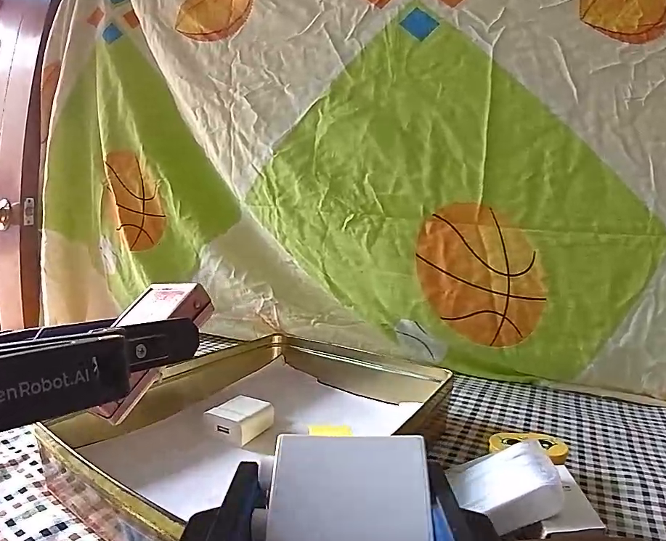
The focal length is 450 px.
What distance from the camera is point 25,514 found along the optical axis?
7.61 inches

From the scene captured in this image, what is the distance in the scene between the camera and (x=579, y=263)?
0.445m

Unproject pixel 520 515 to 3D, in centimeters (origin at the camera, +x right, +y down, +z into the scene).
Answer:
(10.0, 12.4, 19.3)

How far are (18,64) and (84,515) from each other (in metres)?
0.938

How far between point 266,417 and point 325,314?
0.261 m

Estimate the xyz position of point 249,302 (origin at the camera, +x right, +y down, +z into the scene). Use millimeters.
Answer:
(-116, 43, 614)

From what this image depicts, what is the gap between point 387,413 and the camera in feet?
1.264

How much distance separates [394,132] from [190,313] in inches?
15.23

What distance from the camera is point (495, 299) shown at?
0.478m

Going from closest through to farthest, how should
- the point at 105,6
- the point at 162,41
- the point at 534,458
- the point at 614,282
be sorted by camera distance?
the point at 534,458 < the point at 614,282 < the point at 162,41 < the point at 105,6

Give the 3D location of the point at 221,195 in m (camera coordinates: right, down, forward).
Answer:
(-0.157, -0.110, 0.618)

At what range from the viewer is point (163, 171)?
0.631m

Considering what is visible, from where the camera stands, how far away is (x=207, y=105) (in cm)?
59.1

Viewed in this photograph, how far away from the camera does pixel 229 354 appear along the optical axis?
405 mm

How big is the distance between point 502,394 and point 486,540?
42.2 centimetres

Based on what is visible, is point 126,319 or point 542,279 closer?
point 126,319

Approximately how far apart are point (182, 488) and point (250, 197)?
16.53 inches

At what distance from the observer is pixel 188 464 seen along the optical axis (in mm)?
270

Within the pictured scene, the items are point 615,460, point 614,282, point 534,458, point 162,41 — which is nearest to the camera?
point 534,458

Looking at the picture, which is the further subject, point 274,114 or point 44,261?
point 44,261

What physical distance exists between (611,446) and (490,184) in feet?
0.998

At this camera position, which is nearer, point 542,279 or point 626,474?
point 626,474

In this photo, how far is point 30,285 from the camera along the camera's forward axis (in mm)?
730
